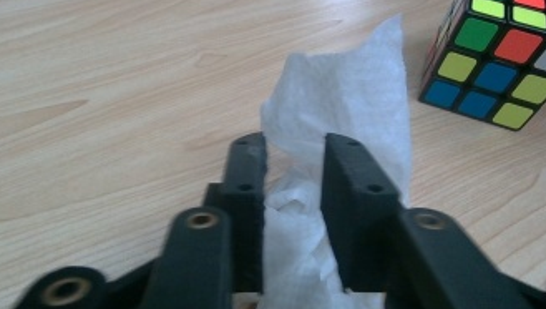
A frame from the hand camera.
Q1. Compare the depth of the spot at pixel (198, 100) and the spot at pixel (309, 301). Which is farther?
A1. The spot at pixel (198, 100)

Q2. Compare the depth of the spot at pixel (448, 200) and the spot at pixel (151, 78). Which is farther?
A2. The spot at pixel (151, 78)

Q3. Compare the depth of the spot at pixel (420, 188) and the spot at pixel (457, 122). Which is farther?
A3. The spot at pixel (457, 122)

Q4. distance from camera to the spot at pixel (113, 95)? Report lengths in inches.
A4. 7.6 in

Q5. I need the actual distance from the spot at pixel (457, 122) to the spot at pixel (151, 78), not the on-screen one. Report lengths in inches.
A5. 6.8 in

